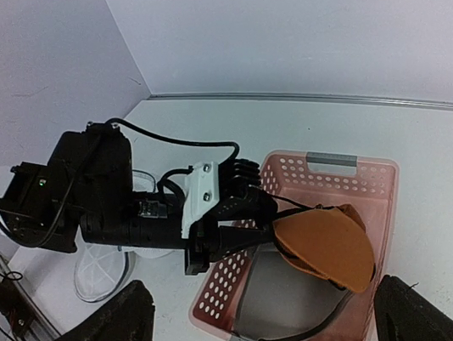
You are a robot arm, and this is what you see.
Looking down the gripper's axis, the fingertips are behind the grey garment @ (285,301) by 5.4 in.
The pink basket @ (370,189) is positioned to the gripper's right.
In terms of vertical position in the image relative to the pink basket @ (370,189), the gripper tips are further down.
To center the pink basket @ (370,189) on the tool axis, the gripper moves 6.6 in to the right and 6.2 in down.
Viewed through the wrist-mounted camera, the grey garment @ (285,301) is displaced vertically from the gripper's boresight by 8.0 in down.
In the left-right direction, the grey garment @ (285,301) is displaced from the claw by 1.0 in to the right.
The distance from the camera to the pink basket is 17.2 in.
